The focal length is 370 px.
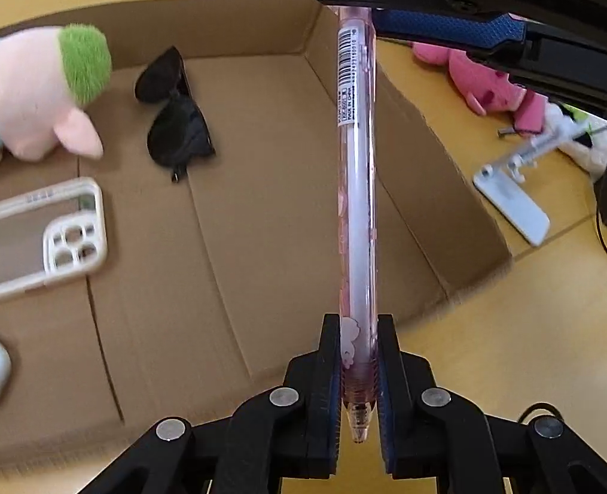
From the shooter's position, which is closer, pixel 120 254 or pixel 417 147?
pixel 120 254

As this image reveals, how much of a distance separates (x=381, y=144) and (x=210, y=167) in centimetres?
15.6

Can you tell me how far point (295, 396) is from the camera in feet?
0.255

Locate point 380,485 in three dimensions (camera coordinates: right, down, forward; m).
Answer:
(0.046, 0.163, 0.208)

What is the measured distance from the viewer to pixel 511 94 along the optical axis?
0.423 metres

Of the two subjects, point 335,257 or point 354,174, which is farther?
point 335,257

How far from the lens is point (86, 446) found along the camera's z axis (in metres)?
0.174

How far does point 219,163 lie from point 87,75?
0.449ft

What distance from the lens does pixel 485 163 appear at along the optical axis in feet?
1.353

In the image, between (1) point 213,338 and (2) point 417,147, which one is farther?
(2) point 417,147

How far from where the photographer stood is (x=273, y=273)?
26.5cm

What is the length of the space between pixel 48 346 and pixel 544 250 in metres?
0.483

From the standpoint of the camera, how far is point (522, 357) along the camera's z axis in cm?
28.3

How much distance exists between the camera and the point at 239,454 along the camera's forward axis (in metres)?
0.059

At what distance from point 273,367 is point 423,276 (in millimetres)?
147

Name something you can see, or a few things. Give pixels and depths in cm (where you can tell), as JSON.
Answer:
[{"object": "yellow wooden table", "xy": [539, 312], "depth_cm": 31.3}, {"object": "cardboard box", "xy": [467, 199], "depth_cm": 24.7}, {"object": "white phone stand", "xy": [515, 199], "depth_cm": 38.0}, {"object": "plush toy", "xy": [6, 103]}, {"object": "clear pink pen", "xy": [356, 175]}, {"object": "phone case", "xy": [24, 241]}]

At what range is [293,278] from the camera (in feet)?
0.877

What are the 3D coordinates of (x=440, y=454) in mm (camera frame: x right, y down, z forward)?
(26, 42, 61)
